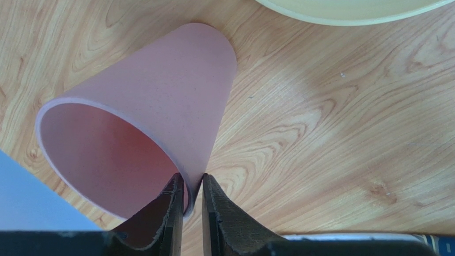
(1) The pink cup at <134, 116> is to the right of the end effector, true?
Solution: no
